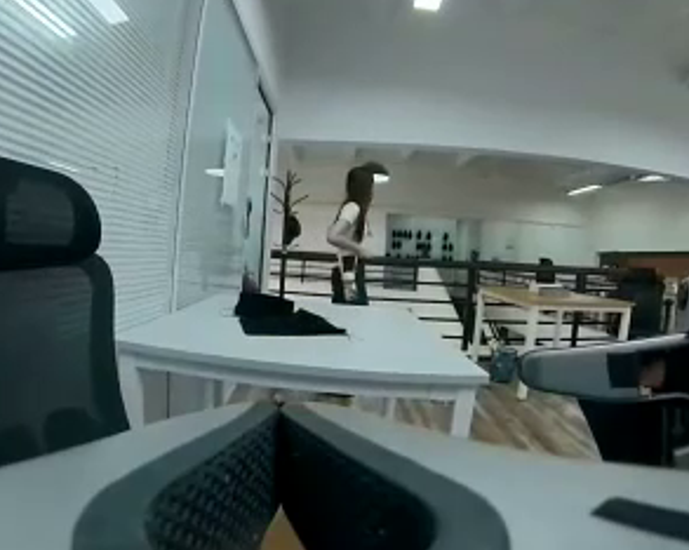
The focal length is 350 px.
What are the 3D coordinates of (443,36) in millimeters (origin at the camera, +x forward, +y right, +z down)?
(3360, 1165, -2536)

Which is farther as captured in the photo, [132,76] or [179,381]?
[179,381]

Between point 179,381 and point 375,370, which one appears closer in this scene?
point 375,370

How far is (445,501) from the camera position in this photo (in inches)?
2.58

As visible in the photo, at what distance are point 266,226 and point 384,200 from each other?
196.5 cm

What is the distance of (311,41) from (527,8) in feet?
7.51

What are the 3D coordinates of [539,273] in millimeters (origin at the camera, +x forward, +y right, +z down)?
(4386, 2477, 28)

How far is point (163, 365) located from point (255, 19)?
2397 mm

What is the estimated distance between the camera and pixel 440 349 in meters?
1.16

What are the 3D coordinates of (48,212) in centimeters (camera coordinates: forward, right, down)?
(47.8, -50.9, -9.7)

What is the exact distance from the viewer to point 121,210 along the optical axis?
2.936 feet

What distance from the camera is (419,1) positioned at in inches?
91.10

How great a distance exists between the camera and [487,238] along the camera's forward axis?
16.278 feet

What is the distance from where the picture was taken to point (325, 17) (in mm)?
3177

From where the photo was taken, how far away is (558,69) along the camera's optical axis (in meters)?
3.51

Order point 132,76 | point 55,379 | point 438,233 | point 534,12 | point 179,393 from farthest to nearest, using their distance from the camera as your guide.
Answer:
point 438,233 → point 534,12 → point 179,393 → point 132,76 → point 55,379

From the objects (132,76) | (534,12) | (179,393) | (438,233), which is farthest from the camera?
(438,233)

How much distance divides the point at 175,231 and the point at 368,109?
2874 millimetres

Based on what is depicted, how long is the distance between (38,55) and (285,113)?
10.597 ft

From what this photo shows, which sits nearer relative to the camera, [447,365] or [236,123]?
[447,365]

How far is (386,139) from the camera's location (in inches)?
141.19

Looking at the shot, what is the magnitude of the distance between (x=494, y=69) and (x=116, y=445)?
4468 millimetres

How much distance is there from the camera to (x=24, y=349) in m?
0.43
